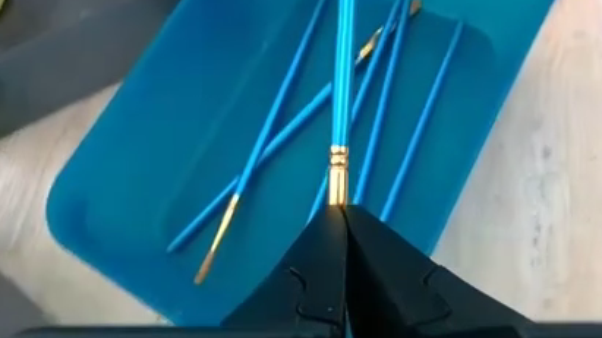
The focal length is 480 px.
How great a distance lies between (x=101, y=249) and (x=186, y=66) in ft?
0.263

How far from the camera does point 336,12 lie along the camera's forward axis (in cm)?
24.2

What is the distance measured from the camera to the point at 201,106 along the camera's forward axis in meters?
0.215

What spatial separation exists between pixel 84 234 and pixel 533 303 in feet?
0.577

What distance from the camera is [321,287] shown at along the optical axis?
0.069 m

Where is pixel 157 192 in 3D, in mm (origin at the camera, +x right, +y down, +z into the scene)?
(-64, 10, 211)

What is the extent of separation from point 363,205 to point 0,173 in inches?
7.71

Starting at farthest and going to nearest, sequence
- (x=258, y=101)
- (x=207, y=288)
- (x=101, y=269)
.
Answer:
(x=258, y=101) > (x=207, y=288) > (x=101, y=269)

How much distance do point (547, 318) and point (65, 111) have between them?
0.253 m

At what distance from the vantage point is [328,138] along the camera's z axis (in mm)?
226

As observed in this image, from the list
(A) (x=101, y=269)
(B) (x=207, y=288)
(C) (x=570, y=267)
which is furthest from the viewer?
(B) (x=207, y=288)

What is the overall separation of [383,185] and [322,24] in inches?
3.56

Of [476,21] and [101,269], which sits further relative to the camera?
[476,21]

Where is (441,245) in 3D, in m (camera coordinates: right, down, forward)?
(0.060, 0.032, 0.206)

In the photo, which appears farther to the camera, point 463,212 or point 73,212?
point 463,212

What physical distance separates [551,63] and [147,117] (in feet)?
0.599

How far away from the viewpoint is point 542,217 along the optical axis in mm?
201

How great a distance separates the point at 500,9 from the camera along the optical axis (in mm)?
200

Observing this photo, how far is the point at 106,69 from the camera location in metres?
0.240

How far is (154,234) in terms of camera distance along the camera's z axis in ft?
0.719

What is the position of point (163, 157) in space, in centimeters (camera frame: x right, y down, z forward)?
(-6.0, -0.5, 20.6)

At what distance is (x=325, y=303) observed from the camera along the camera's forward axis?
6.4cm

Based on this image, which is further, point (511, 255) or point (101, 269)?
point (511, 255)
